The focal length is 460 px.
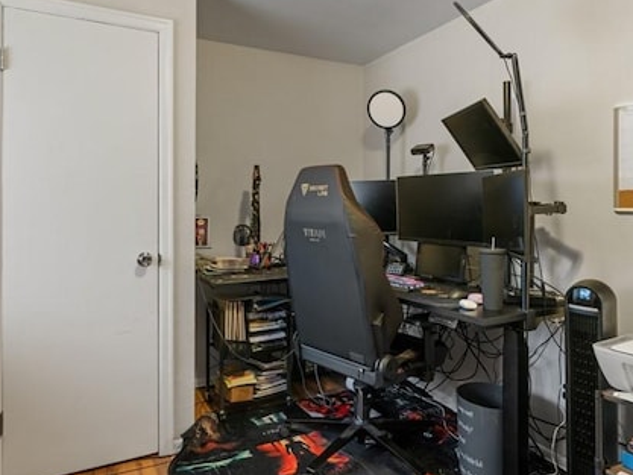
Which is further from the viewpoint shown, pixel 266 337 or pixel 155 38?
pixel 266 337

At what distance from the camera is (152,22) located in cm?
215

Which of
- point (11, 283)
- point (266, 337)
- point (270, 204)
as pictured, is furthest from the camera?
point (270, 204)

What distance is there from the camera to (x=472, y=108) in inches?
81.4

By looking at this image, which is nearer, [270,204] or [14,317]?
[14,317]

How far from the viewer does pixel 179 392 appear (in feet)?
7.59

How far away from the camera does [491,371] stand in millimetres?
2495

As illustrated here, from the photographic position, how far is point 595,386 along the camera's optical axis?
1695 mm

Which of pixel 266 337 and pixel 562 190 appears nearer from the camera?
pixel 562 190

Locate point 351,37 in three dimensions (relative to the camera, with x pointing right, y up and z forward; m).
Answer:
(0.23, 1.32, 2.97)

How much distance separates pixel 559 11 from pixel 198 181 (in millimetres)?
2255

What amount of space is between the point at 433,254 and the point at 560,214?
0.68m

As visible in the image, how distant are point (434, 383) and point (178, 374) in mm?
1546

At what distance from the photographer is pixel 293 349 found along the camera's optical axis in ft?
8.02

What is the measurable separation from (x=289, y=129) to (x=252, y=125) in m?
0.28

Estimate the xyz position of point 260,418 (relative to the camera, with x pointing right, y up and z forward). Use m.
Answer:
(-0.31, -1.01, 2.59)

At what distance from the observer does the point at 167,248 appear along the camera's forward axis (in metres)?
2.22

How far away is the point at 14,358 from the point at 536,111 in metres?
2.61

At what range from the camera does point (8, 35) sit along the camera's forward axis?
1.86 m

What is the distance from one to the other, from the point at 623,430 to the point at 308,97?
2718mm

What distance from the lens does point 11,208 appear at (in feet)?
6.24

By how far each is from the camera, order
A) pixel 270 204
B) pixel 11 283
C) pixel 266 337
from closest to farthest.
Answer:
pixel 11 283
pixel 266 337
pixel 270 204

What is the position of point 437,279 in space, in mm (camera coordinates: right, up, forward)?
(661, -229, 2492)
